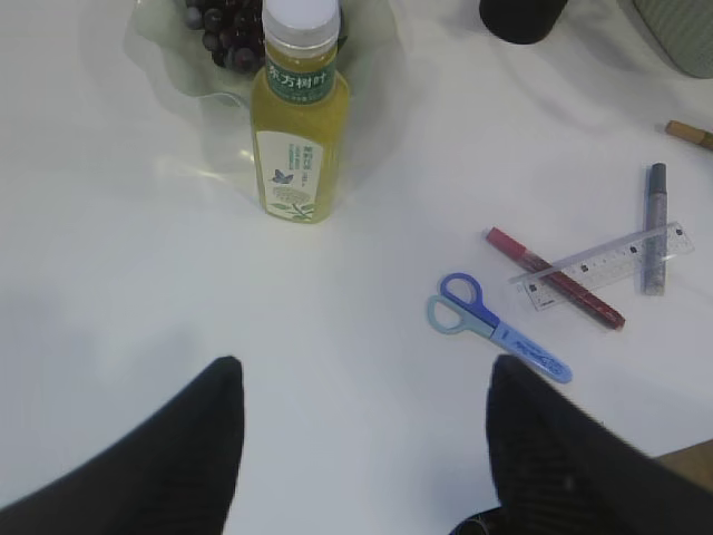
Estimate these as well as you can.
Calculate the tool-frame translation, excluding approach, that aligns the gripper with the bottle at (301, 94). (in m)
The gripper should go 0.036 meters to the left and 0.042 meters up.
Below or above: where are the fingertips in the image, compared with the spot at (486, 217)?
In the image, the fingertips are below the spot at (486, 217).
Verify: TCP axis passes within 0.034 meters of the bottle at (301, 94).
No.
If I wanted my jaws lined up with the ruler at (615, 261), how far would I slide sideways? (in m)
It's 0.213 meters to the right.
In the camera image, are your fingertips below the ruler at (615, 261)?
Yes.
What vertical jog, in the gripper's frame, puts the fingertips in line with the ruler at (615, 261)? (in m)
The up/down move of the end effector in its own frame that lines it up with the ruler at (615, 261) is 0.104 meters down.
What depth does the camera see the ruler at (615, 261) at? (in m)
Depth: 0.466 meters.
